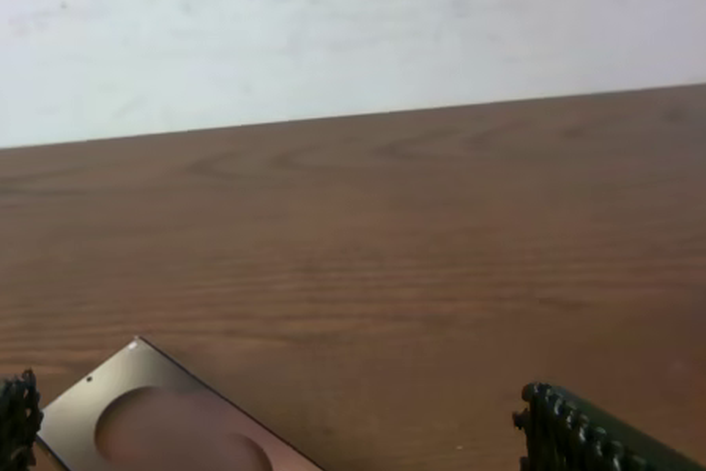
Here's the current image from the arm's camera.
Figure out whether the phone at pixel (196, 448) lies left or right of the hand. Left
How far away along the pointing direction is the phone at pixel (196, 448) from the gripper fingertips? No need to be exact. 11 cm
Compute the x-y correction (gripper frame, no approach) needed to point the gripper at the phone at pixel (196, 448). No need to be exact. Left: 5 cm, down: 14 cm
